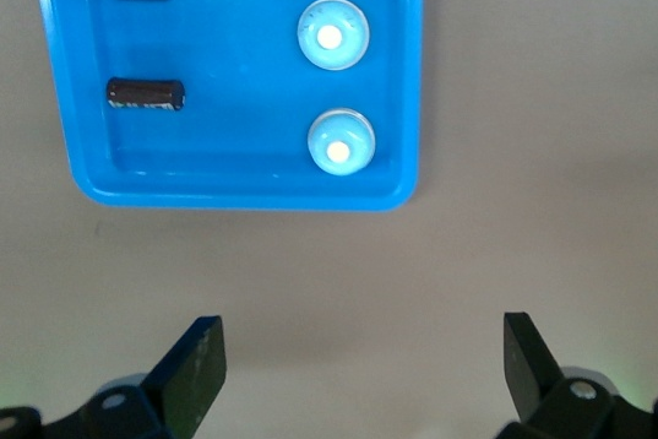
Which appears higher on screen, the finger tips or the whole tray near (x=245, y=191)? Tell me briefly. The whole tray near (x=245, y=191) is higher in the shot.
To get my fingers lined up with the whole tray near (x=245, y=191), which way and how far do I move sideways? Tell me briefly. About 13.3 centimeters to the left.
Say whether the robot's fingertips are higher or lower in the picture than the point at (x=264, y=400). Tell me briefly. In the picture, the robot's fingertips appear higher than the point at (x=264, y=400).
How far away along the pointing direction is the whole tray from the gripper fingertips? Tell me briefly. 30.3 centimeters from the fingertips.
